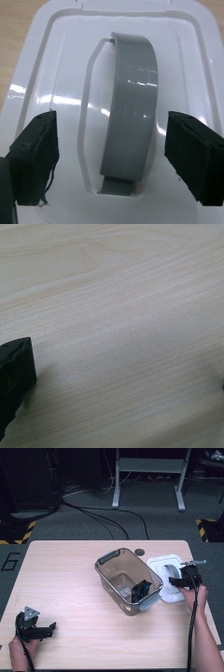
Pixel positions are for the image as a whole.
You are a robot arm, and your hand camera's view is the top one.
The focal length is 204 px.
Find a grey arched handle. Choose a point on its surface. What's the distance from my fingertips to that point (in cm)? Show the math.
Where the fingertips would meet: at (110, 123), depth ≈ 11.2 cm
Grey arched handle: at (133, 107), depth ≈ 11.1 cm
Ahead = object depth - fingertip depth = 11.1 - 11.2 = -0.1 cm
Right of the fingertips ≈ 1.3 cm
Down from the fingertips ≈ -0.9 cm
Straight-line distance = sqrt(ahead^2 + right^2 + down^2) = sqrt((-0.1)^2 + 1.3^2 + (-0.9)^2) = 1.6 cm
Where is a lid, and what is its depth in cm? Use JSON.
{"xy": [51, 70], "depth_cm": 16.9}
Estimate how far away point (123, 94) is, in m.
0.112
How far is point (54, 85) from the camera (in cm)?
16.3
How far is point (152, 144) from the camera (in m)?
0.140
